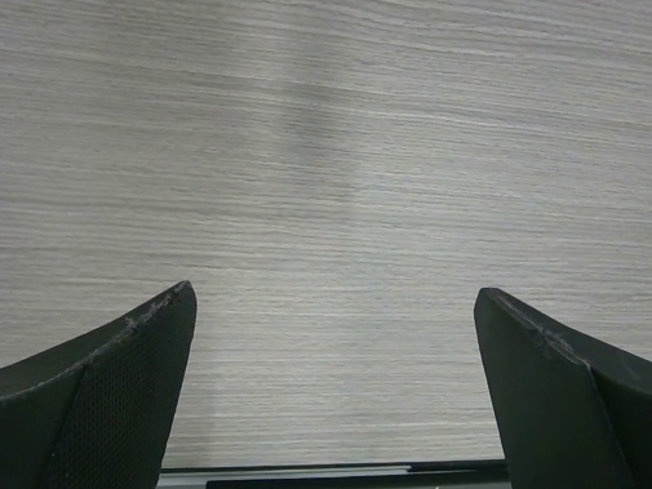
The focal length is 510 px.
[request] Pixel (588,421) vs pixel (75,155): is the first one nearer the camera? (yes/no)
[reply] Yes.
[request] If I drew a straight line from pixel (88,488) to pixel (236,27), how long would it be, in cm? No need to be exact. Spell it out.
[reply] Twenty-two centimetres.
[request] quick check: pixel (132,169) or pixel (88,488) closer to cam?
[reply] Pixel (88,488).
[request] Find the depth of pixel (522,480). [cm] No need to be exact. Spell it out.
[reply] Eleven centimetres.
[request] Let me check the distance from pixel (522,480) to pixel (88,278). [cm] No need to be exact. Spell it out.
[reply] Twenty-four centimetres.
